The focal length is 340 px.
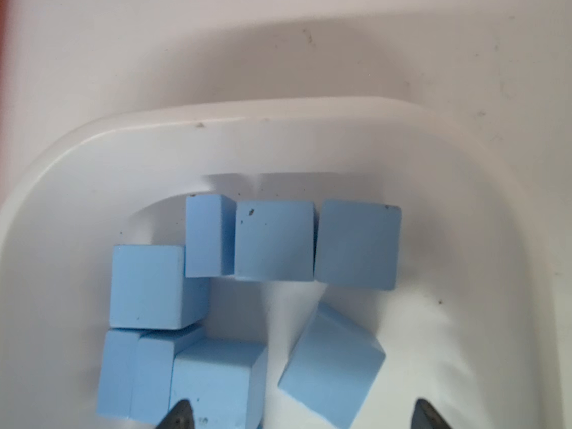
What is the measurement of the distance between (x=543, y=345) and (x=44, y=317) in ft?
0.504

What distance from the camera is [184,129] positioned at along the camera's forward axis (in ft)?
0.352

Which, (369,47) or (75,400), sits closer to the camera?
(75,400)

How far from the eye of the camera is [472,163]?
0.093 m

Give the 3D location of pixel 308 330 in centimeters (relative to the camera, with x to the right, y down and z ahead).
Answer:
(0.9, 4.0, 12.5)

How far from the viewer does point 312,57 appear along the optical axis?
0.168m

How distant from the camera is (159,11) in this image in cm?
18.4

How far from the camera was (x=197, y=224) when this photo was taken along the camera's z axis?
136 mm

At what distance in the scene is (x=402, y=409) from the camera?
14.4 centimetres

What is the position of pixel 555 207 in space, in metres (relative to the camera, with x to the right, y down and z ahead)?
(0.119, -0.003, 0.145)

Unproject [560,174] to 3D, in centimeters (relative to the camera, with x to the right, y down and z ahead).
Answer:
(12.3, -1.6, 14.7)

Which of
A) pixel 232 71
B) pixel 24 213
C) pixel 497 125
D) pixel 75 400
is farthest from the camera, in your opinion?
pixel 232 71

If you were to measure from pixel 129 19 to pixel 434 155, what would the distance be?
0.564 ft

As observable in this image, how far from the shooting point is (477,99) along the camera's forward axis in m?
0.155

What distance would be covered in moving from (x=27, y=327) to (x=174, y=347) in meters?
0.047

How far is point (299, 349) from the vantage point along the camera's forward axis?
12.5cm

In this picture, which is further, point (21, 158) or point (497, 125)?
point (21, 158)

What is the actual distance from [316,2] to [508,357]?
6.46 inches

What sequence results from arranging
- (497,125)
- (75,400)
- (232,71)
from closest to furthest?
(75,400)
(497,125)
(232,71)

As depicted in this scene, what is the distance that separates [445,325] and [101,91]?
197 mm

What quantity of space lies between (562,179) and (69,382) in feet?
0.712

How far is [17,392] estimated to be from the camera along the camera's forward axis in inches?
4.45
